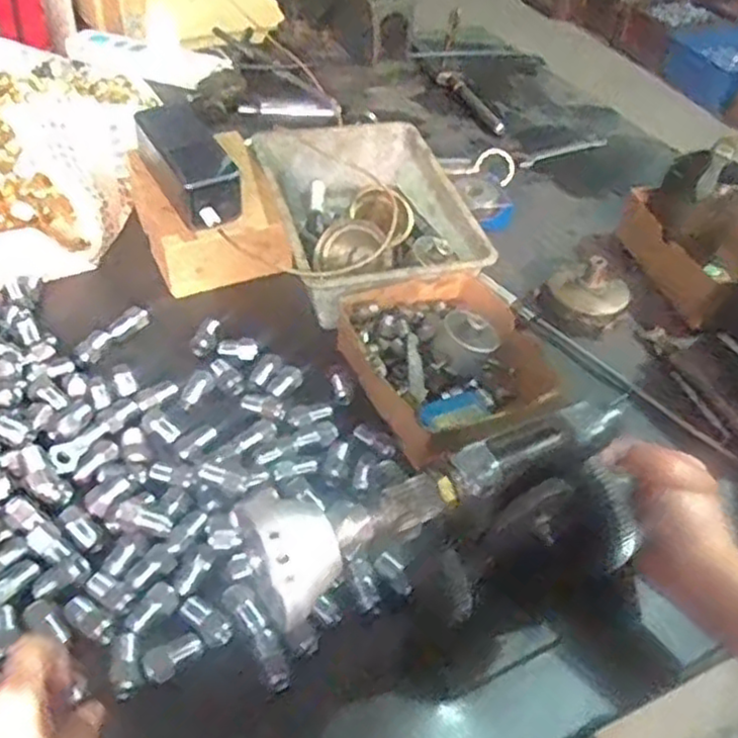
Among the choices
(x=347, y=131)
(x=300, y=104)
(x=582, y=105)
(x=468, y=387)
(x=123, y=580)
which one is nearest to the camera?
(x=123, y=580)

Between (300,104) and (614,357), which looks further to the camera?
(300,104)

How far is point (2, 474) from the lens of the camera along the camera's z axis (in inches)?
19.32

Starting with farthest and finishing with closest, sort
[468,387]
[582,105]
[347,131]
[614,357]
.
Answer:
[582,105]
[347,131]
[614,357]
[468,387]

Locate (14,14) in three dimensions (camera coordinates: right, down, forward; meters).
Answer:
(-0.977, -0.977, 2.029)

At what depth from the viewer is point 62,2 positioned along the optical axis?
2.118 metres

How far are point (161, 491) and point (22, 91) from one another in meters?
0.571

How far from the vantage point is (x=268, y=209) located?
682 mm

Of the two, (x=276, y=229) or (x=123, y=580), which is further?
(x=276, y=229)

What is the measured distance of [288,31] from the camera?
1020 mm

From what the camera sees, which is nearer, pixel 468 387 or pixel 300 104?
pixel 468 387

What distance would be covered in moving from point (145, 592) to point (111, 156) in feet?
1.538

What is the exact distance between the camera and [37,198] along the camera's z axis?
726 mm

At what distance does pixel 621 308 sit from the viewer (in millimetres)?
699

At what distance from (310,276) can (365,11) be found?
0.478 m

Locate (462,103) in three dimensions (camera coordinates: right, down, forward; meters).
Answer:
(0.128, -0.365, 1.011)

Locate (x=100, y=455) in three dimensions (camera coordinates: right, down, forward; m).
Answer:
(-0.192, 0.062, 0.526)

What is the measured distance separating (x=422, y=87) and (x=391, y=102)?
6.4 cm

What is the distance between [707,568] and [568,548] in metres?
0.087

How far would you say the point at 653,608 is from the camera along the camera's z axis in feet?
1.585

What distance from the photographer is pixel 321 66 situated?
1.026 metres

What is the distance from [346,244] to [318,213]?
3.34 inches

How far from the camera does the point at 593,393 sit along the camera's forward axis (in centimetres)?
66.4
